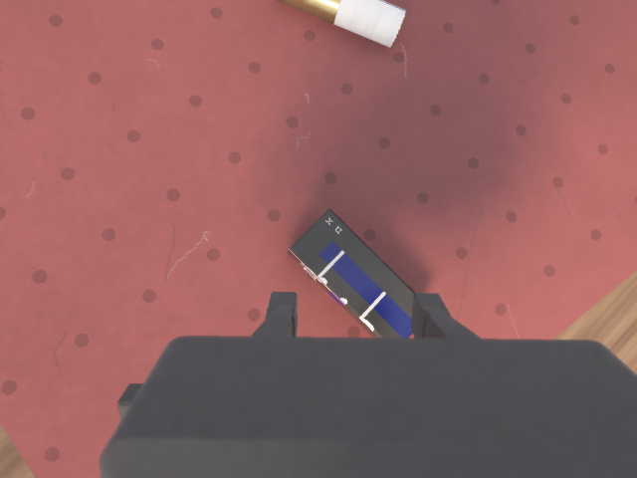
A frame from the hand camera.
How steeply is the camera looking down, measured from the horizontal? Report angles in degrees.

About 79 deg.

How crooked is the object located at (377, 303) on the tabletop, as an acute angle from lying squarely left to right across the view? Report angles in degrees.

About 44 deg.

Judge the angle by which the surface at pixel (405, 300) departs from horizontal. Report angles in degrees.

About 0 deg.

